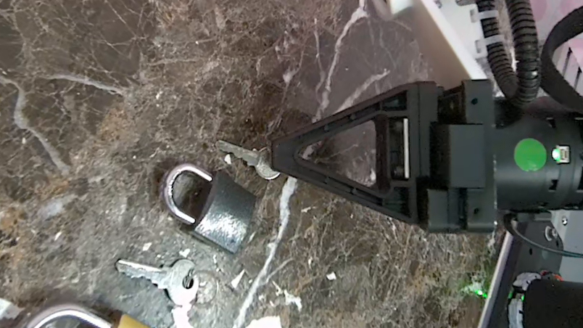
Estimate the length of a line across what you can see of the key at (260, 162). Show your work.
True size ≈ 3.7 cm
Opposite edges: (227, 141), (279, 175)
Apparent size = √((279 − 227)² + (175 − 141)²) = 62 px
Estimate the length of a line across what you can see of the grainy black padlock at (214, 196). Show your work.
True size ≈ 3.0 cm
Opposite edges: (192, 225), (230, 176)
Apparent size = √((230 − 192)² + (225 − 176)²) = 62 px
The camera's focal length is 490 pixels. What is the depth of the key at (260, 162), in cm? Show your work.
Distance from the camera = focal length × true size / apparent size = 490 × 3.7 / 62 = 29.2 cm
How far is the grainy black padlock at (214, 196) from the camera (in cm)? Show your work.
Distance from the camera = focal length × true size / apparent size = 490 × 3.0 / 62 = 23.7 cm
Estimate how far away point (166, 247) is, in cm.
24.1
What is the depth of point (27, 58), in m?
0.213
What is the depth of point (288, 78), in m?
0.304
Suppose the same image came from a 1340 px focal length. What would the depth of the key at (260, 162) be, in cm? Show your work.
Distance from the camera = focal length × true size / apparent size = 1340 × 3.7 / 62 = 80.0 cm
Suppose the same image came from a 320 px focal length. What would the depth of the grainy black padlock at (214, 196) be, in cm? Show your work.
Distance from the camera = focal length × true size / apparent size = 320 × 3.0 / 62 = 15.5 cm
